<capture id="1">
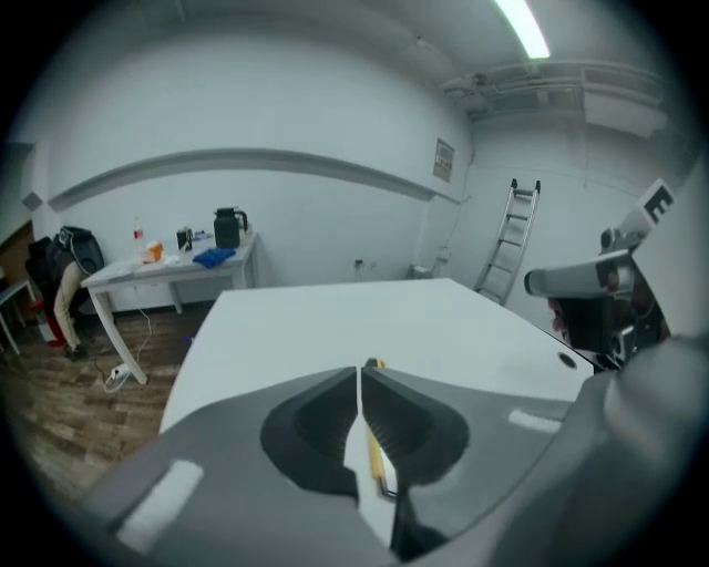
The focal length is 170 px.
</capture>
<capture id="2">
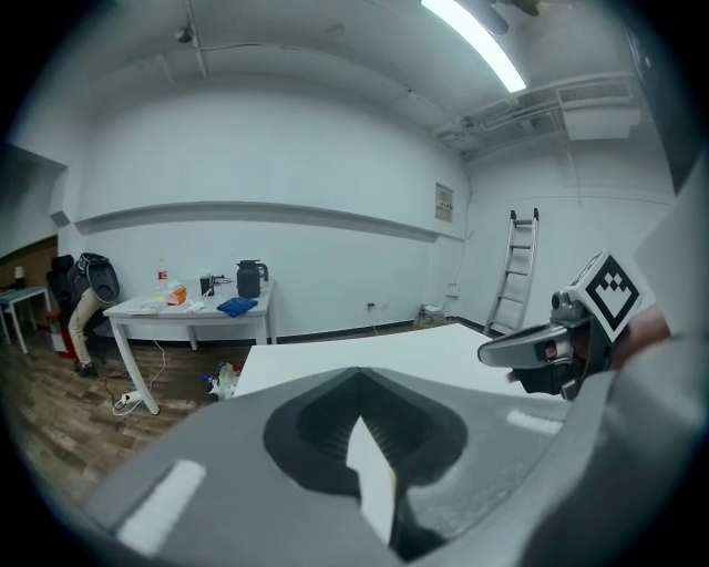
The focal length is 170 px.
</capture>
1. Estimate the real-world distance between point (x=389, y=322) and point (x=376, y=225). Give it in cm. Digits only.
130
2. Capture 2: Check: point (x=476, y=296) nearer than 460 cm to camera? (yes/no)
yes
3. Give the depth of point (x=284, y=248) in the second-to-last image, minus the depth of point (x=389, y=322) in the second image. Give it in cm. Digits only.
-71
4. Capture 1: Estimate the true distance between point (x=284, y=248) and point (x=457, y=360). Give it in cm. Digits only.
166
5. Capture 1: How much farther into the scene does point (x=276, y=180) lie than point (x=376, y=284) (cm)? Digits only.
77
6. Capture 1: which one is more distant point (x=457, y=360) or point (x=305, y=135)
point (x=305, y=135)
